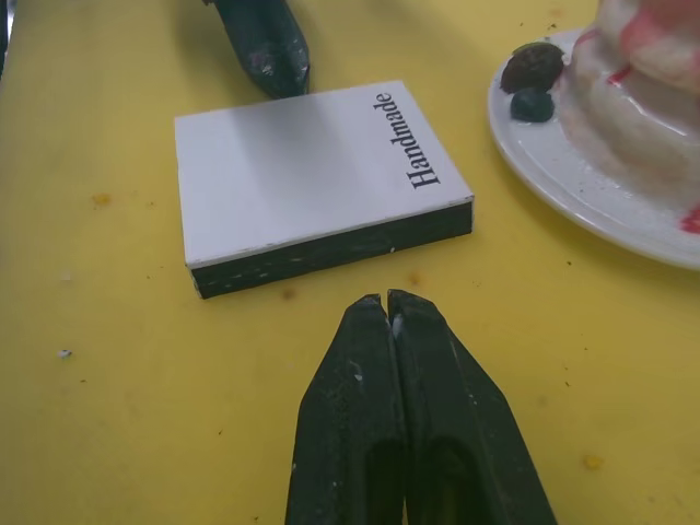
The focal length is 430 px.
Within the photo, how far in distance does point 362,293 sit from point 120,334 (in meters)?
0.068

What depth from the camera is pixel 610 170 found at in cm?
12.6

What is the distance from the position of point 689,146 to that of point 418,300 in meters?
0.084

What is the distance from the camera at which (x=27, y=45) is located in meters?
0.207

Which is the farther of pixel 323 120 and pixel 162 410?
pixel 323 120

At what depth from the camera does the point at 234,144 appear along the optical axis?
0.459 feet

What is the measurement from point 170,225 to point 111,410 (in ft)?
0.195

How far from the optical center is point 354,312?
85 mm

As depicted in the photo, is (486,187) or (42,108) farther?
(42,108)

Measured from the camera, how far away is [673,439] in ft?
0.321

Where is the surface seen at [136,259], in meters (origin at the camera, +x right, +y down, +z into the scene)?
(-0.066, 0.000, 0.132)

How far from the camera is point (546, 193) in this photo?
0.127 meters

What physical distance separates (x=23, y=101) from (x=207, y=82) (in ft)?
0.260

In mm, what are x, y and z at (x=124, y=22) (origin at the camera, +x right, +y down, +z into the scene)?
(-116, -123, 217)

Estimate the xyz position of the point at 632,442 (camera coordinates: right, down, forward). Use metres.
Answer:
(0.066, 0.042, 0.098)

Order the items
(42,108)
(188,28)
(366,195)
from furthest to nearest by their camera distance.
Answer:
(188,28)
(42,108)
(366,195)

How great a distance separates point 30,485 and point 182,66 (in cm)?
16.9

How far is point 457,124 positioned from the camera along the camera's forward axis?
0.163 m

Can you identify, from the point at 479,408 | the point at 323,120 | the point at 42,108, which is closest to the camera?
the point at 479,408

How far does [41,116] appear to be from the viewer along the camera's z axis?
6.88 inches

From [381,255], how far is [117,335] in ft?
0.256

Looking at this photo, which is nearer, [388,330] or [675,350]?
[388,330]

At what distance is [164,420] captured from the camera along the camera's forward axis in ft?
0.339
